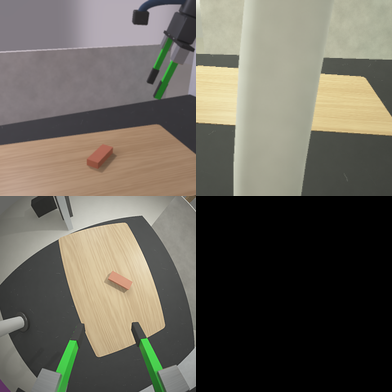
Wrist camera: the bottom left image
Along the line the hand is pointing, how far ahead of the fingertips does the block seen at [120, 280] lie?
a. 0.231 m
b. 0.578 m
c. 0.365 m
a
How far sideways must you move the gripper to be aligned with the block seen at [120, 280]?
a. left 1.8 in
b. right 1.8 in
b
